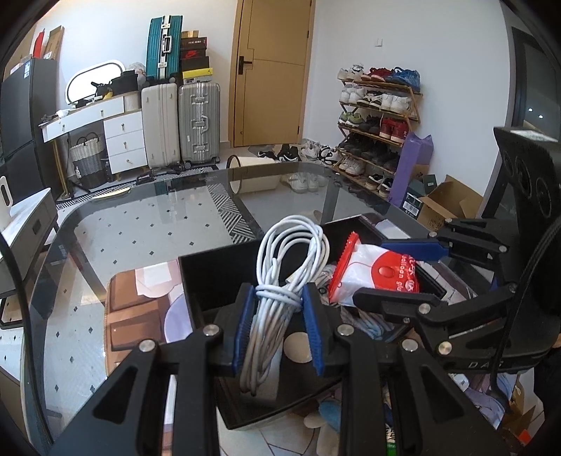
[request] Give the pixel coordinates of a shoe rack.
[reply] (379, 119)
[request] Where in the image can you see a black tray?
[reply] (210, 277)
